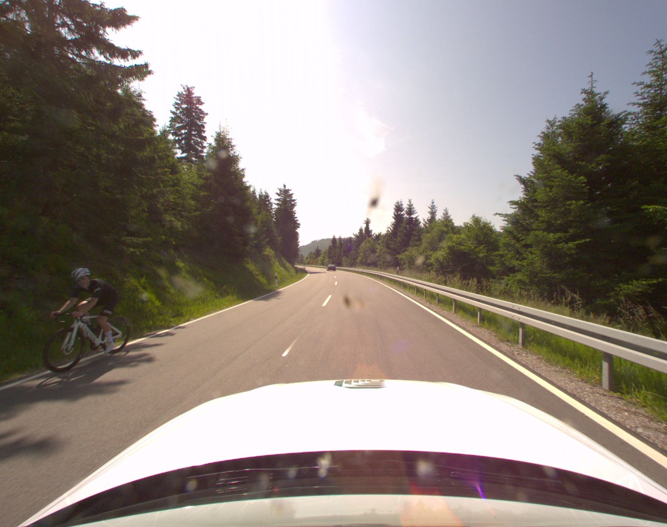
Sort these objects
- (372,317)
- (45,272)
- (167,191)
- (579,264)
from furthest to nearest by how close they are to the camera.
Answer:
(167,191)
(579,264)
(45,272)
(372,317)

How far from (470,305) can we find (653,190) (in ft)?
25.4

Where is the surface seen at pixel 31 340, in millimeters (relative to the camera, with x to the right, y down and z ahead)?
(-6550, 1647, 7247)

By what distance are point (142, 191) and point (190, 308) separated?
5.73m

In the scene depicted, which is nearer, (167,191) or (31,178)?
(31,178)

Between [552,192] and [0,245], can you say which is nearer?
[0,245]

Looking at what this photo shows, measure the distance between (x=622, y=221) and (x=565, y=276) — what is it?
3.27m

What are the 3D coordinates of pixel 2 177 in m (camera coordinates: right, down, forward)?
(-11.27, -2.89, 11.43)

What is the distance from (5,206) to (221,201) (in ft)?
41.0

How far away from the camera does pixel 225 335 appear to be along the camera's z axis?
7233mm

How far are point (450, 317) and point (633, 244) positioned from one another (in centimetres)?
727

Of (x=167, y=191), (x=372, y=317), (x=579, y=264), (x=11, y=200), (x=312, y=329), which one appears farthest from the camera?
(x=167, y=191)

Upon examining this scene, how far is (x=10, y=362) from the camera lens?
18.7ft

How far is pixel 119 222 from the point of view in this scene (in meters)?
13.1

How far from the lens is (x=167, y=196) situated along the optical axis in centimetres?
1476

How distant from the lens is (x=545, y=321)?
479 cm

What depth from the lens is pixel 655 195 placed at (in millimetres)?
9920

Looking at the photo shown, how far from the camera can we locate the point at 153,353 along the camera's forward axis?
19.6ft

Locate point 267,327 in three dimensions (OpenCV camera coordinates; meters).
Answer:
(-1.63, 1.59, 7.96)

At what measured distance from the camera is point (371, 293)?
52.5 ft

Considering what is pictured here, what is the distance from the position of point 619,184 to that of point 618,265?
111 inches

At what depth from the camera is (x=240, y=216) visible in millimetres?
23009

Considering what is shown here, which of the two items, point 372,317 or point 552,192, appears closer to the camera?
point 372,317
